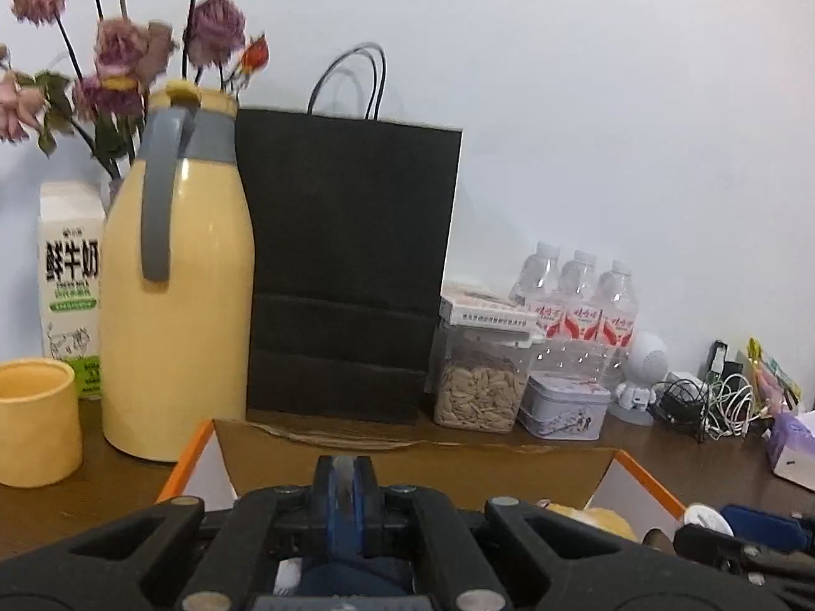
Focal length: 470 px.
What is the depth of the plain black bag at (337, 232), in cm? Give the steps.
Actual size ≈ 32.4 cm
Opposite edges: (318, 414), (350, 119)
Size in pixels = √((350 − 318)² + (414 − 119)²) = 297 px
Distance = focal length × actual size ÷ size in pixels = 470 × 32.4 ÷ 297 = 51.3 cm
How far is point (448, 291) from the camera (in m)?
0.527
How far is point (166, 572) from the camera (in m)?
0.071
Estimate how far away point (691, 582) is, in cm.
5.2
